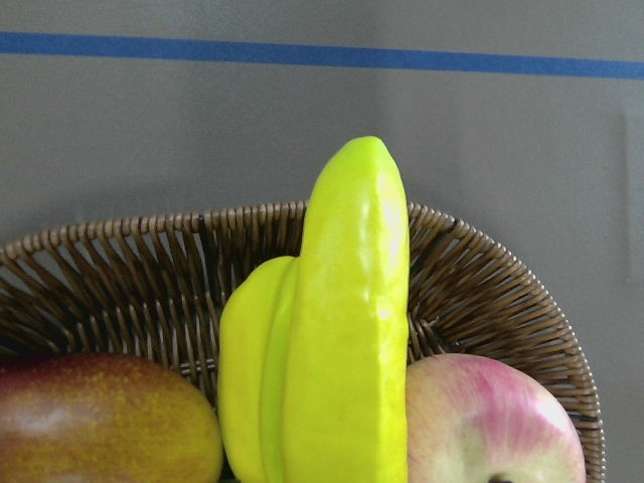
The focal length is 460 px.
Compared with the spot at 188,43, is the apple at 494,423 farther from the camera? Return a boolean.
false
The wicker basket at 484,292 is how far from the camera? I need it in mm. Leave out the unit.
219
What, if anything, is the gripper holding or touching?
No gripper fingers can be clearly made out, so it's not possible to tell whether anything is being held.
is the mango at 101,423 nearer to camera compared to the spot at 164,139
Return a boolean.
true
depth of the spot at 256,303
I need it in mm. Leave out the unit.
179
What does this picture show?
A brown wicker basket on a grey surface holds a mango-like fruit, a bright yellow-green banana-like object and a pink and cream apple-like fruit.
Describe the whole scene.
A woven brown basket sits on a grey surface, with a strip of blue running across the top of the view. In the basket are a dark red and yellow mango-like fruit on the left, bright yellow-green elongated shapes like bananas in the middle, and a pink and cream apple-like fruit on the right.
